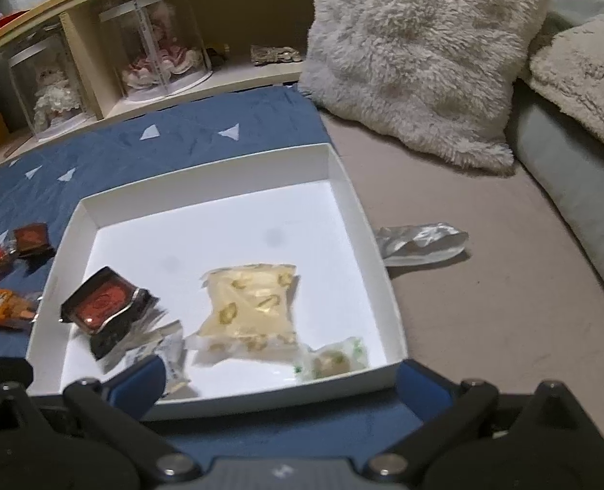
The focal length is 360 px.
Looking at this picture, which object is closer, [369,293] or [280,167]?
[369,293]

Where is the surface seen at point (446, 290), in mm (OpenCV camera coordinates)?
(141, 42, 329)

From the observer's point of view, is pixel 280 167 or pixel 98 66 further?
pixel 98 66

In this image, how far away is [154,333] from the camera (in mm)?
284

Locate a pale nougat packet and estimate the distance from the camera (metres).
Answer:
(251, 308), 0.285 metres

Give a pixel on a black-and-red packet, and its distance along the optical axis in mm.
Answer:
(104, 308), 289 mm

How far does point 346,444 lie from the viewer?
0.721 feet

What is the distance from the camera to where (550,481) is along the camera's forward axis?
41 mm

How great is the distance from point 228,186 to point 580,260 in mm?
439

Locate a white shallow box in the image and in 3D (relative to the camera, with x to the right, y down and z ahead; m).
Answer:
(368, 241), at (0.056, -0.004, 0.302)

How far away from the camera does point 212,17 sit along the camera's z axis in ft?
2.350

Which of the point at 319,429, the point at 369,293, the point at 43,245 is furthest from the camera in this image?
the point at 43,245

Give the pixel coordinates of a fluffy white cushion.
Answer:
(414, 47)

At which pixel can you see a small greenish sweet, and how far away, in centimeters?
(334, 361), 25.2 centimeters

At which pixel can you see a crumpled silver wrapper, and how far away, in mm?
(423, 239), 361 mm

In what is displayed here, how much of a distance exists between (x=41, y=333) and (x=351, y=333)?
11.39 inches

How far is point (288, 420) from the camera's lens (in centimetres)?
23.7

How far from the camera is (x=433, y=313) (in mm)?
314

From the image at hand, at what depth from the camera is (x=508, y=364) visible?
267 mm

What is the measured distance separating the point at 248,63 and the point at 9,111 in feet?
2.407

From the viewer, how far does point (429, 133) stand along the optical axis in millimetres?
438

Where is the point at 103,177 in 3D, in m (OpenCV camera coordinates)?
(-0.300, -0.109, 0.483)

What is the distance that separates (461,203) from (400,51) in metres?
0.208
